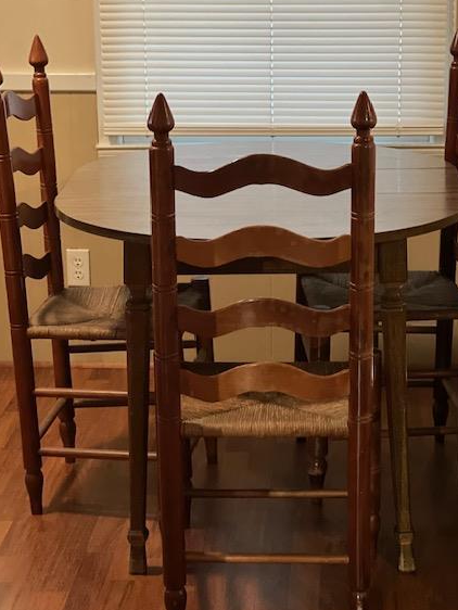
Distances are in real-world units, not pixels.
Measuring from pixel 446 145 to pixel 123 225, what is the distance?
41.2 inches

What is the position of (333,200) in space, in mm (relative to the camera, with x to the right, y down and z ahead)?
(241, -241, 2439)

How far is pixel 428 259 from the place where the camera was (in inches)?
133

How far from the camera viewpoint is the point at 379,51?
325 cm

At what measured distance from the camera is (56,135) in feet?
11.0

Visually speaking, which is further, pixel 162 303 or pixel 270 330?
pixel 270 330

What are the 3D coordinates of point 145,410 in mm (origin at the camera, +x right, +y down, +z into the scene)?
(-182, 232, 2332)

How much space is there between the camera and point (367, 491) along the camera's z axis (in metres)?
2.06

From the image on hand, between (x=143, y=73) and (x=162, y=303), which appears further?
(x=143, y=73)

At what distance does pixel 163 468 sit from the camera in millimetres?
2070

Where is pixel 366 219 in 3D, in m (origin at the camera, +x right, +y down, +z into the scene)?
(0.24, -0.15, 1.87)

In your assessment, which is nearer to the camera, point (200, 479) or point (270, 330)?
point (200, 479)

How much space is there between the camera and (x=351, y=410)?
2006 mm

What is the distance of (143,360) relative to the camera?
231 centimetres

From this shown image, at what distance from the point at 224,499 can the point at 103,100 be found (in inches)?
52.9

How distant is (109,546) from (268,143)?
1.25 metres

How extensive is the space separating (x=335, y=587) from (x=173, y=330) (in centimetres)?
76

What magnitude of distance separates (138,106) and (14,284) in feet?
3.31

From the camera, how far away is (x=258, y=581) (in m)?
2.36

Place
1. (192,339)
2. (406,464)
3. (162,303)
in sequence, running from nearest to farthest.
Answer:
(162,303) < (406,464) < (192,339)

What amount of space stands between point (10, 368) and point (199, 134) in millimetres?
1028

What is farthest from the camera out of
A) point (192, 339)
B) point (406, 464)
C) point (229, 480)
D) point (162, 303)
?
point (192, 339)

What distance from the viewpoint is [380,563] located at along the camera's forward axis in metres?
2.42
